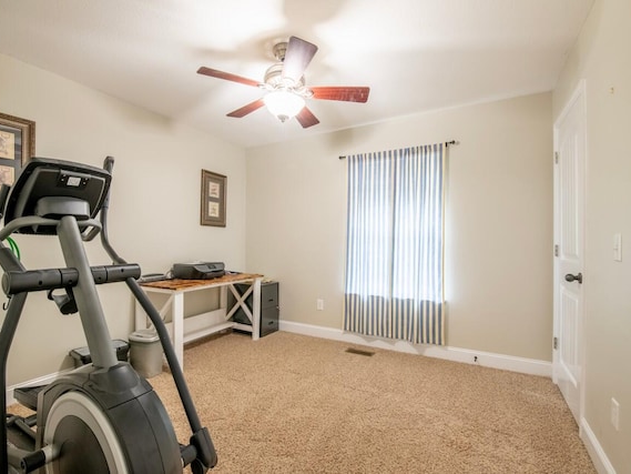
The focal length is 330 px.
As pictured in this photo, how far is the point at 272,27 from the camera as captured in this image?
6.42 ft

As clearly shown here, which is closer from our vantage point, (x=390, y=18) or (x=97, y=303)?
(x=97, y=303)

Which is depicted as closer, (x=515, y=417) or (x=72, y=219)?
(x=72, y=219)

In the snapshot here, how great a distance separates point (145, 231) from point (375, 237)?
7.66 feet

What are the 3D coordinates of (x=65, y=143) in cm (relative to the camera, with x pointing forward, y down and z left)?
(250, -74, 198)

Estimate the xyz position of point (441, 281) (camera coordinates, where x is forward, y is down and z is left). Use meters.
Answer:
(3.18, 0.43, -1.21)

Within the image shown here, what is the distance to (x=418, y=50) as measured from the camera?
2.22 meters

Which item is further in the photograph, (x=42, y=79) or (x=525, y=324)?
(x=525, y=324)

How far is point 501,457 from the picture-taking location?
177 centimetres

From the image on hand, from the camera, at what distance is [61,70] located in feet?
7.86

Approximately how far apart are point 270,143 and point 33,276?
3.47 m

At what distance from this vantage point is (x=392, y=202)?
3446mm

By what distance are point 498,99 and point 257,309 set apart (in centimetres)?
318

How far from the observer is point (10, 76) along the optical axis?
2197 millimetres

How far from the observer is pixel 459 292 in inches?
124

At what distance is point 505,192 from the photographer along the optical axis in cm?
297

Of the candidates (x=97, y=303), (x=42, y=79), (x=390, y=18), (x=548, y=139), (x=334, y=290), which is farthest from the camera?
(x=334, y=290)

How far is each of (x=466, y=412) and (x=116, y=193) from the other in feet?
10.7

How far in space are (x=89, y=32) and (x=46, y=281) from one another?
176 centimetres

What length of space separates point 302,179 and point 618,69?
2.91 metres

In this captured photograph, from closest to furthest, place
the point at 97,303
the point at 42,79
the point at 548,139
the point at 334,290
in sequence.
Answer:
the point at 97,303 < the point at 42,79 < the point at 548,139 < the point at 334,290

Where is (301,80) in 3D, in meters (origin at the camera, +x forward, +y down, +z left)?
(2.20, -1.06, 0.10)

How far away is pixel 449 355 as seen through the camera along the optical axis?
319 centimetres
